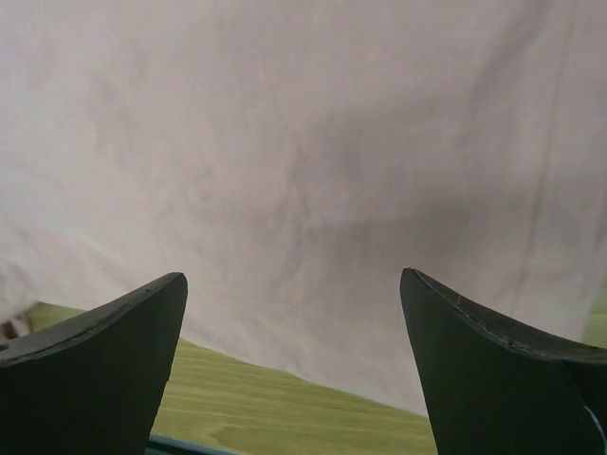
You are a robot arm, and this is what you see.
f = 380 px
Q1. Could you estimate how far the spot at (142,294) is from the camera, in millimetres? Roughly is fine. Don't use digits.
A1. one hundred thirteen millimetres

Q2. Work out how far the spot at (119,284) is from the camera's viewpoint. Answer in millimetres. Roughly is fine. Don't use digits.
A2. two hundred eighty-eight millimetres

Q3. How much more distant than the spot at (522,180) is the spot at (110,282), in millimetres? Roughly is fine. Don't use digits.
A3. one hundred twenty millimetres

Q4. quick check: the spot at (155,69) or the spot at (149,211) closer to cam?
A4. the spot at (155,69)

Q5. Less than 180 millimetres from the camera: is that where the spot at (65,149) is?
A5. no

